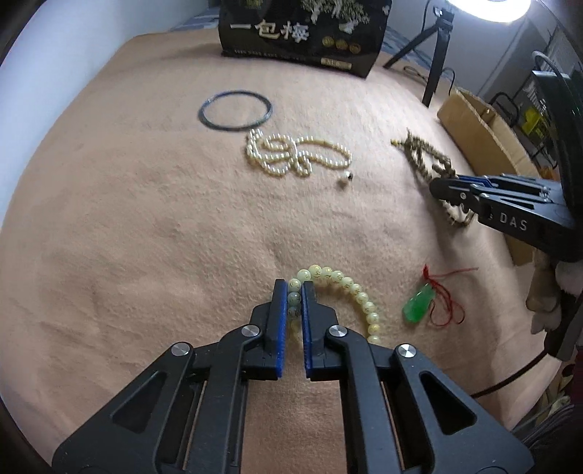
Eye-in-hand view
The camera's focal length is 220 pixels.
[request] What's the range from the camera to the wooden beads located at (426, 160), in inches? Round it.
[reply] Around 8 in.
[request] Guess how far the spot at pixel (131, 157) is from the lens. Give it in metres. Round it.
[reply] Close to 0.15 m.
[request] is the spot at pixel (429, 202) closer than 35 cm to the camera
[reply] Yep
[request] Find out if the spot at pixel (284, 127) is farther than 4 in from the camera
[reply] Yep
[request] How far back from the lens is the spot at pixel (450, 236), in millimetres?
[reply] Close to 166 mm.
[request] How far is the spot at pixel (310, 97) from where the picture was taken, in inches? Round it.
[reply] The spot at pixel (310, 97) sits about 9 in away.
